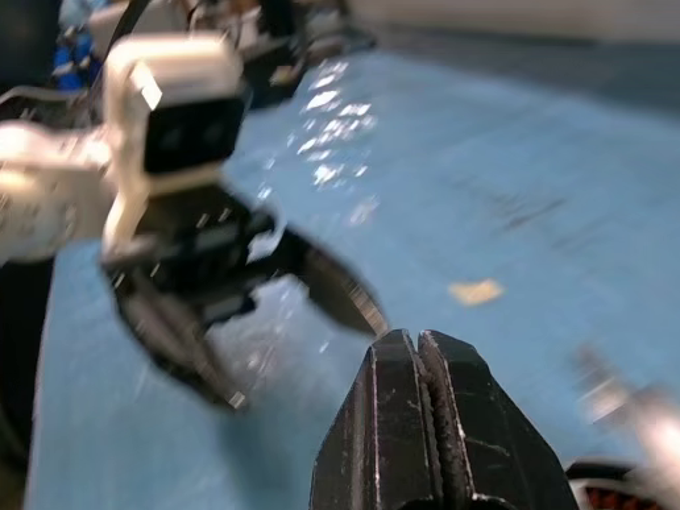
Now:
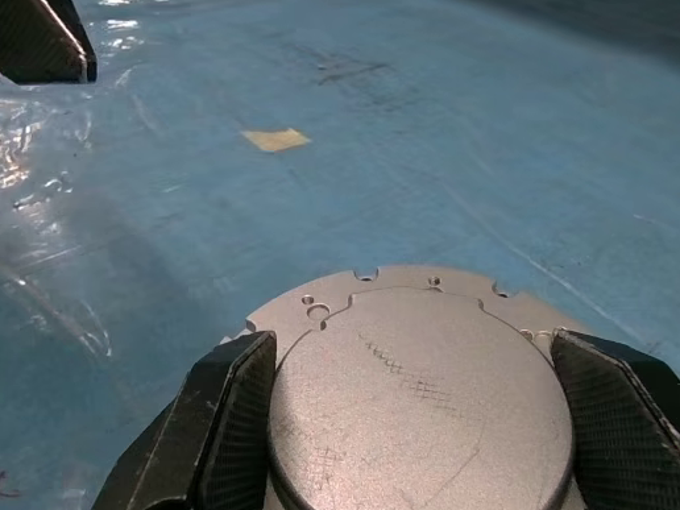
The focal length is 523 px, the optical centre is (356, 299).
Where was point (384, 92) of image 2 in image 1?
[564, 232]
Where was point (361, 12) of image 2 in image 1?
[535, 143]
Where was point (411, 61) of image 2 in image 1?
[586, 193]
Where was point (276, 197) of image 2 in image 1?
[484, 348]
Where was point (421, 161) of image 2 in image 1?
[603, 303]
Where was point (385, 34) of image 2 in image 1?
[559, 166]
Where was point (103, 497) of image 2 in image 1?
on the gripper
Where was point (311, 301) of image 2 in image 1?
hidden
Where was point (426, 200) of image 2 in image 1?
[611, 344]
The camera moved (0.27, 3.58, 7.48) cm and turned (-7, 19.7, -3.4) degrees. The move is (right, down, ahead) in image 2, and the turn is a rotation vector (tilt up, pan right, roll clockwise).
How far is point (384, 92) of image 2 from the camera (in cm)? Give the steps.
Same point in image 1: (564, 232)
Lens distortion: small
Without the rotation = (564, 232) rotated by (7, -19.7, 3.4) degrees = (381, 179)
Parallax in y = 179 - 92 = 87 px
Pixels from centre = 179 - 299 = -120 px
Depth = (focal length * move down - pixels from centre * move ahead) / parallax = (523 * 3.58 - (-120) * 7.48) / 87 = (1872.34 - (-897.6)) / 87 = 2769.94 / 87 = 31.8 cm
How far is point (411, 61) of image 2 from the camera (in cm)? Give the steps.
Same point in image 1: (586, 193)
Lens distortion: small
Without the rotation = (586, 193) rotated by (7, -19.7, 3.4) degrees = (404, 144)
Parallax in y = 144 - 61 = 83 px
Pixels from centre = 144 - 299 = -155 px
Depth = (focal length * move down - pixels from centre * move ahead) / parallax = (523 * 3.58 - (-155) * 7.48) / 83 = (1872.34 - (-1159.4)) / 83 = 3031.74 / 83 = 36.5 cm
